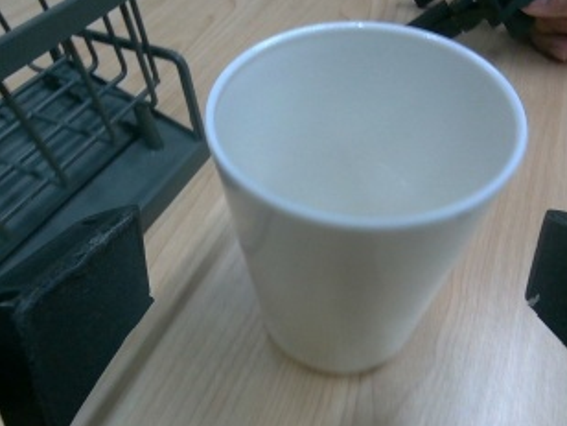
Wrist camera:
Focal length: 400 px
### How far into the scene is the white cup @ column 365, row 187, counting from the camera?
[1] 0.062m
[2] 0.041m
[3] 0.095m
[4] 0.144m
4

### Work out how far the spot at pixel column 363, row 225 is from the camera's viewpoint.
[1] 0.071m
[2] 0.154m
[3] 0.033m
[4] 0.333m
1

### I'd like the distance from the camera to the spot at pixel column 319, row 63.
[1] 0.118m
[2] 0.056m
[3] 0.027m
1

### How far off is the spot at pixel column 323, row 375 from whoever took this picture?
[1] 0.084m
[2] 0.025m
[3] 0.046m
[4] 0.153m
4

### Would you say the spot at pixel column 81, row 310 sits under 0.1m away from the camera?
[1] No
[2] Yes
2

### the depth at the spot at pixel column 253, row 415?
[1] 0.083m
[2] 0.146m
2

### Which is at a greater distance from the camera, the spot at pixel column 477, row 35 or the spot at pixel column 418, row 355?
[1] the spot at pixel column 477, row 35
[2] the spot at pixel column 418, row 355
1

